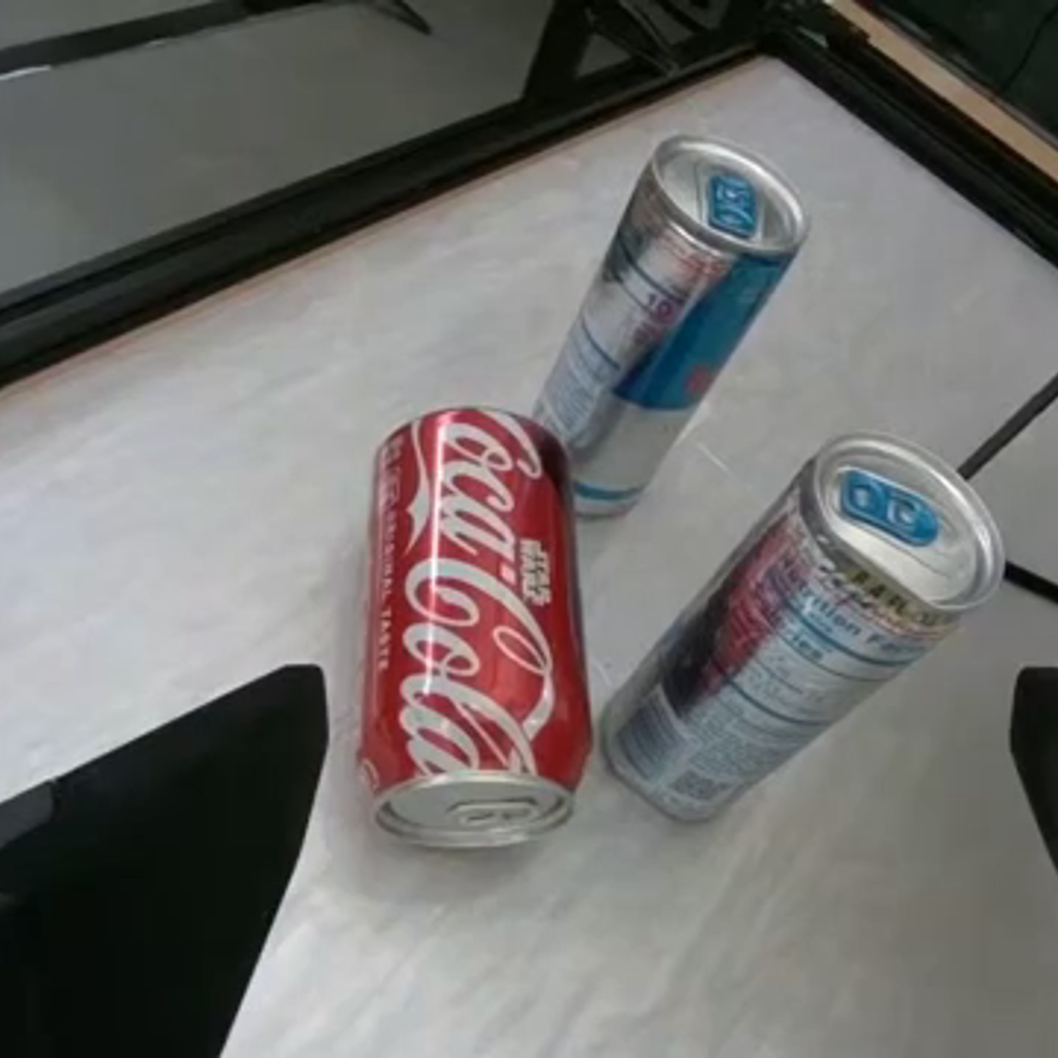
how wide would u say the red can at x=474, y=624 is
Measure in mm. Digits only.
57

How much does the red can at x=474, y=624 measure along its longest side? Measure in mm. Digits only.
127

